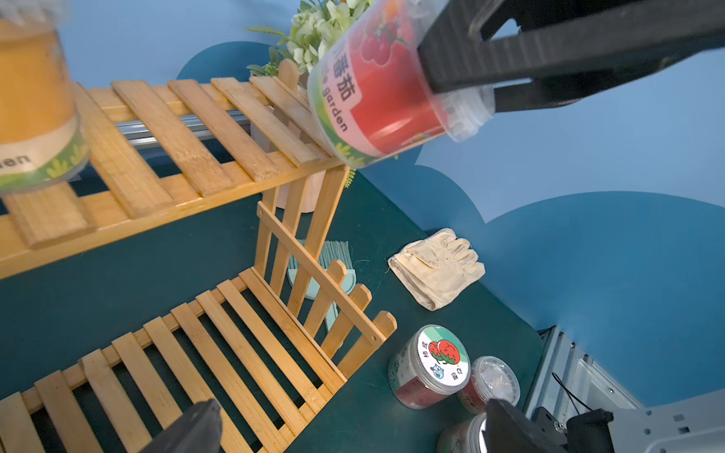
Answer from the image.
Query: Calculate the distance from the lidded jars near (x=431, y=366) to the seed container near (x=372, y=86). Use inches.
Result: 12.5 inches
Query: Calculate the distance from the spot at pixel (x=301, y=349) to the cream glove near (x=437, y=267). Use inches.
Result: 12.9 inches
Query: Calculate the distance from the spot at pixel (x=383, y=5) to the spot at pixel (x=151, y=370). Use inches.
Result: 14.4 inches
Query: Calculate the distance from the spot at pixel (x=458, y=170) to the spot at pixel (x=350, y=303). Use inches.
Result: 17.5 inches
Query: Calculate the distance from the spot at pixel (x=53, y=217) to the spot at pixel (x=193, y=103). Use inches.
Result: 3.8 inches
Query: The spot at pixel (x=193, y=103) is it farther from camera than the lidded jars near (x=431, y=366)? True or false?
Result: false
